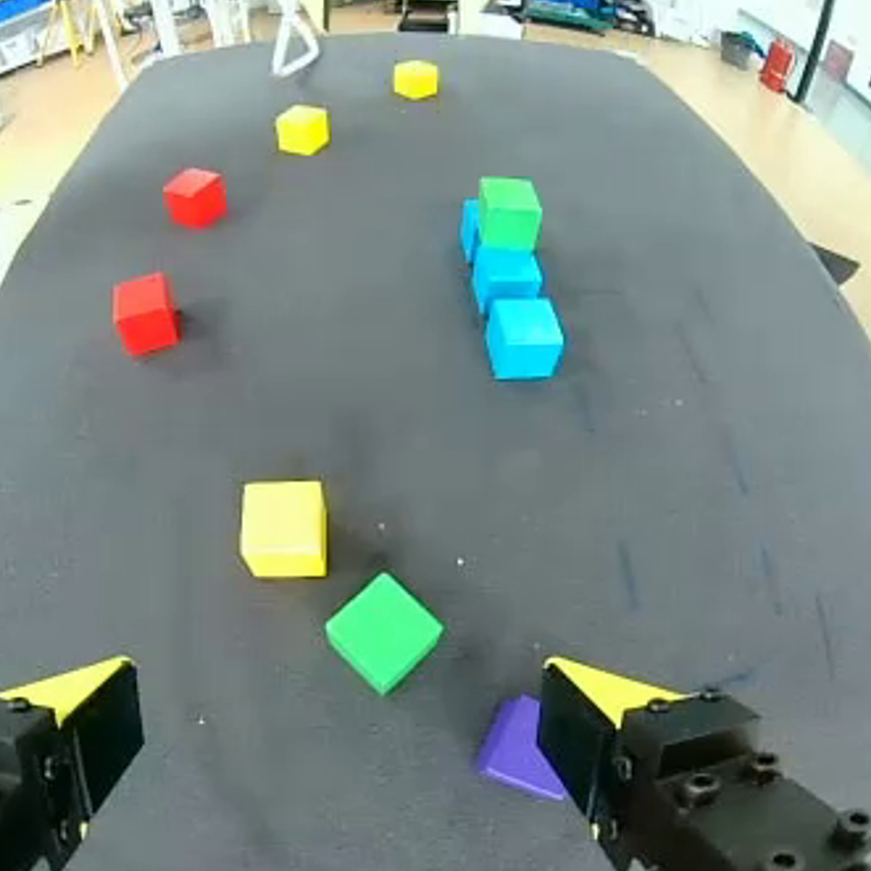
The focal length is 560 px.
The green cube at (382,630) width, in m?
Roughly 0.033 meters.
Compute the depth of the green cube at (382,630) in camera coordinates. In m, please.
Around 0.187 meters.
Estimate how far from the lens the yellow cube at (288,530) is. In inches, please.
Looks like 8.1 inches.
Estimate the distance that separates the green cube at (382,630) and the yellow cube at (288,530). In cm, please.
5.2 centimeters or so.
